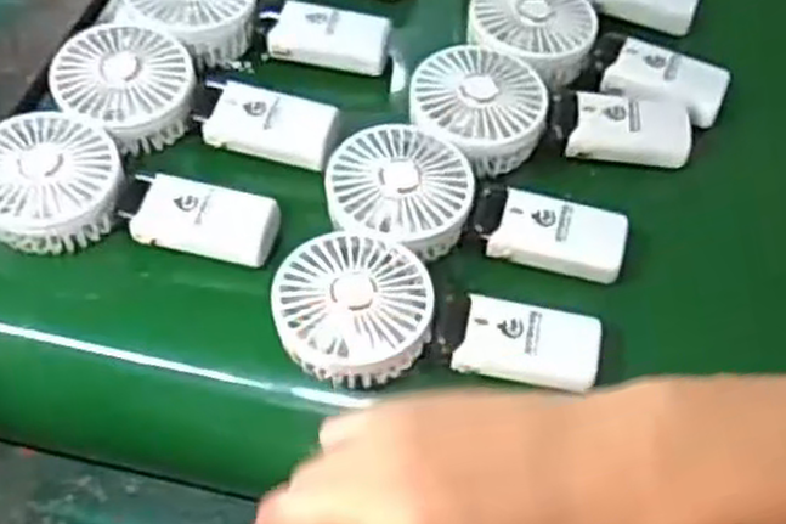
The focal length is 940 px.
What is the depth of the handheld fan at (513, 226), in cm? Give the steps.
Endpoints: (328, 160), (622, 265)
Physical size: about 19.4 cm
Apparent size = sqrt((622 - 328)^2 + (265 - 160)^2) = 312 px
Distance = focal length * physical size / apparent size = 940 * 19.4 / 312 = 58.4 cm
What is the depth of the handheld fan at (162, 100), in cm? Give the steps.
Endpoints: (56, 54), (321, 171)
Physical size: about 19.2 cm
Apparent size = sqrt((321 - 56)^2 + (171 - 54)^2) = 290 px
Distance = focal length * physical size / apparent size = 940 * 19.2 / 290 = 62.2 cm
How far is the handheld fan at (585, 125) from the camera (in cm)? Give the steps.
Endpoints: (409, 83), (688, 162)
Physical size: about 19.4 cm
Apparent size = sqrt((688 - 409)^2 + (162 - 83)^2) = 290 px
Distance = focal length * physical size / apparent size = 940 * 19.4 / 290 = 62.9 cm
